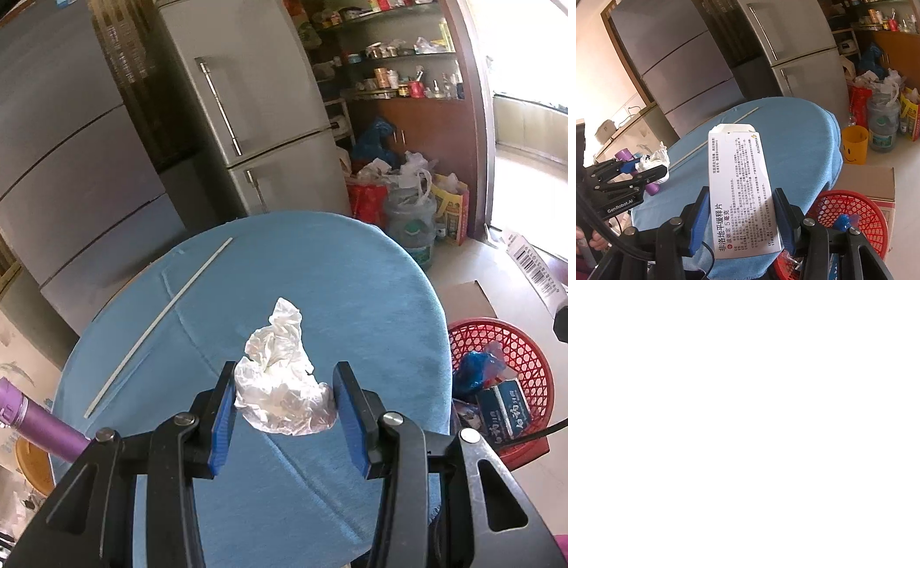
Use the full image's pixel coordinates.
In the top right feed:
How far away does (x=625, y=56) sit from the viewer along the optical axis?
50.66 inches

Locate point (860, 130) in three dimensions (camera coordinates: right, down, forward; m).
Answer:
(0.742, -0.068, 0.868)

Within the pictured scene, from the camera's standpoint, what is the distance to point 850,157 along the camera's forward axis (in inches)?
34.00

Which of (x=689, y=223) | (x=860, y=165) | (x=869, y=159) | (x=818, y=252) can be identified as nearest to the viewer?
(x=818, y=252)

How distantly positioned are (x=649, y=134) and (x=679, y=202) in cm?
96.7

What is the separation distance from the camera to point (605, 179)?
0.513 feet

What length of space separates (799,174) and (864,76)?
111.9cm

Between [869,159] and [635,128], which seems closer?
[869,159]

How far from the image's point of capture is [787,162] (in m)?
0.385

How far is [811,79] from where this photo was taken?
0.946 meters

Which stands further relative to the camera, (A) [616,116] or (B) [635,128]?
(A) [616,116]

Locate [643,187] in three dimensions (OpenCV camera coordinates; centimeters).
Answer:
(-12.5, 5.6, 15.9)

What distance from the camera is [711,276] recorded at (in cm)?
21.7

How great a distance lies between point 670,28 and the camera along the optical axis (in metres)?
0.720

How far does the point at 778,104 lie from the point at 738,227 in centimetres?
66.2

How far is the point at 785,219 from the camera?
0.265 ft

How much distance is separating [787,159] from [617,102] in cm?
211.1

